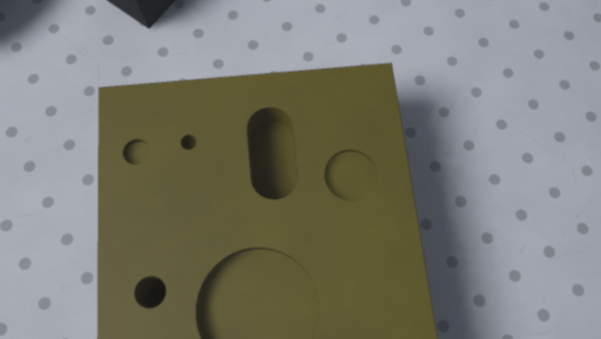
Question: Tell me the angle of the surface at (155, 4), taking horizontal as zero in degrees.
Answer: 90

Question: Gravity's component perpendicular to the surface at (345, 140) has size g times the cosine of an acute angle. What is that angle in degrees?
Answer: 0

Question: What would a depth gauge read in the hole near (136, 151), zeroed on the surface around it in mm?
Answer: 4

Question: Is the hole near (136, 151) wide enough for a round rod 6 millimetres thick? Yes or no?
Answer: Yes

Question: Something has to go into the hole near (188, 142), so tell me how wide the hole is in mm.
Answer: 7

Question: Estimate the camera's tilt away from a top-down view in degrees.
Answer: 17

